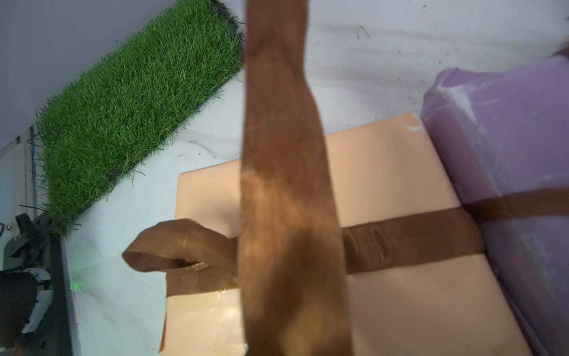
the spot at pixel (508, 161) z-depth:
3.3 in
the spot at pixel (319, 341) depth:
2.4 in
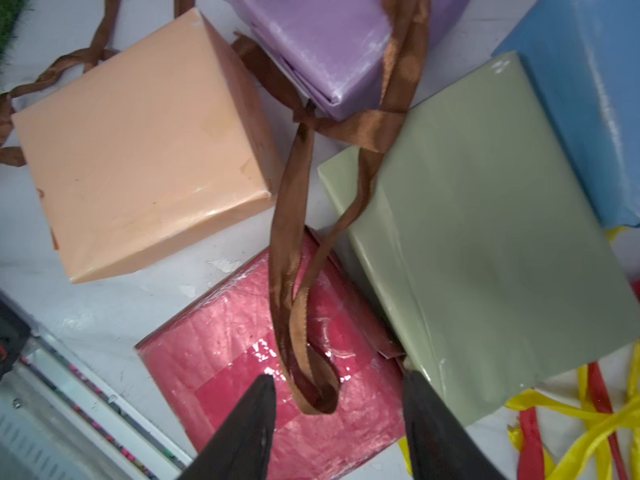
the spot at pixel (392, 235) z-depth:
6.4 in
the spot at pixel (322, 411) depth:
5.9 in
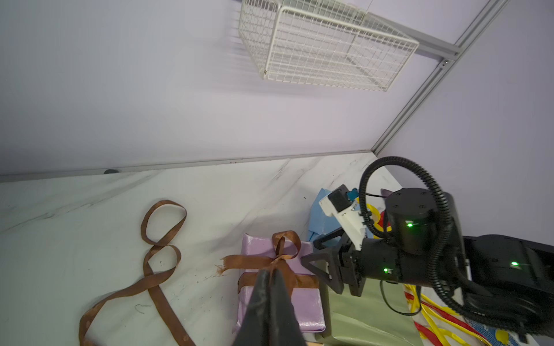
the brown ribbon at (280, 257) z-depth:
13.3 in
the spot at pixel (247, 171) depth:
22.5 in
